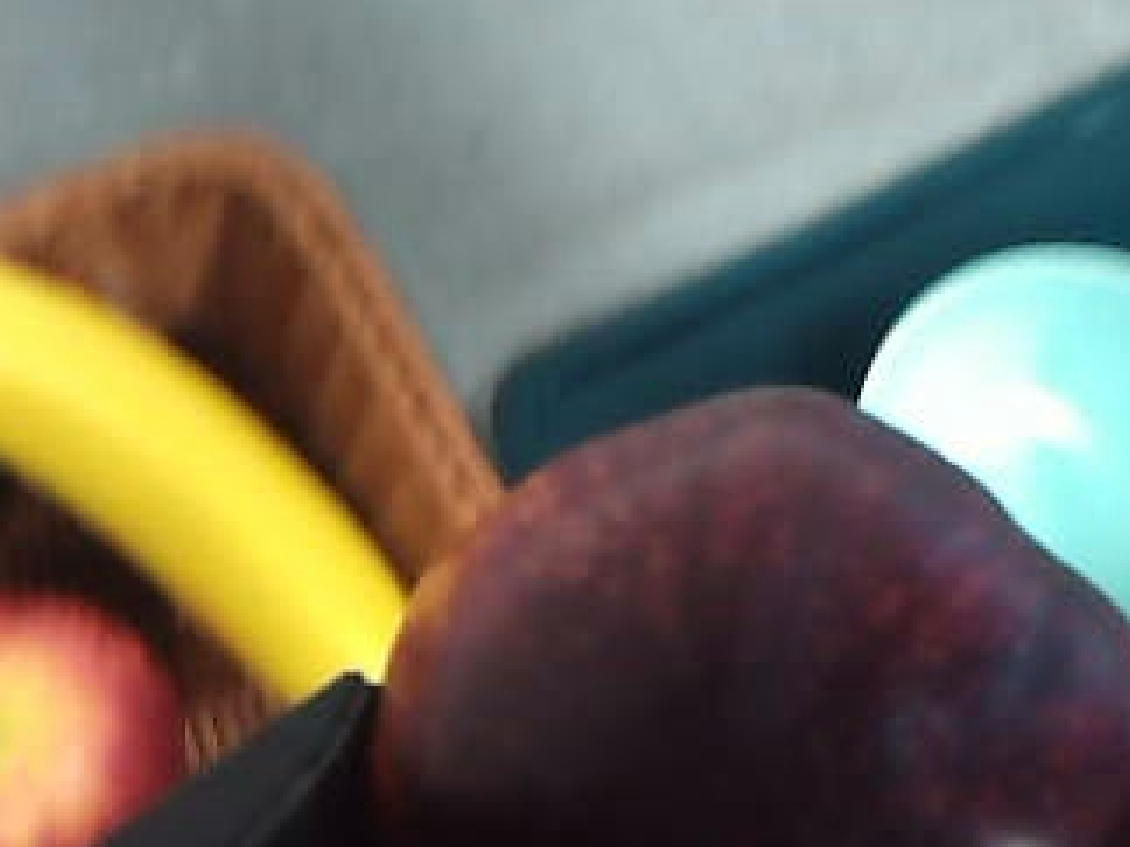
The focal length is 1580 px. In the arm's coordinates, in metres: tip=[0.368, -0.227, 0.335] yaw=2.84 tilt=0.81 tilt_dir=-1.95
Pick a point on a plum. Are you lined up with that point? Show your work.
Plum: at (785, 782)
Where the gripper would land if it went straight down: (794, 709)
Gap right in the image ≈ -0.003 m
Gap up in the image ≈ -0.010 m
Image right, in the arm's axes = (cos(yaw), sin(yaw)) = (cos(2.84), sin(2.84)) = (-0.955, 0.297)
Image up, in the arm's axes = (-sin(yaw), cos(yaw)) = (-0.297, -0.955)
Move = gap right × image right + gap up × image up = -0.003 × (-0.955, 0.297) + (-0.010) × (-0.297, -0.955) = (0.006, 0.009) m
New position = tip + move = (0.368, -0.227) + (0.006, 0.009) = (0.374, -0.218) m
Distance to move = √(0.006² + 0.009²) = 0.011 m
Lined up (within 0.02 m)? 0.011 < 0.02, so yes
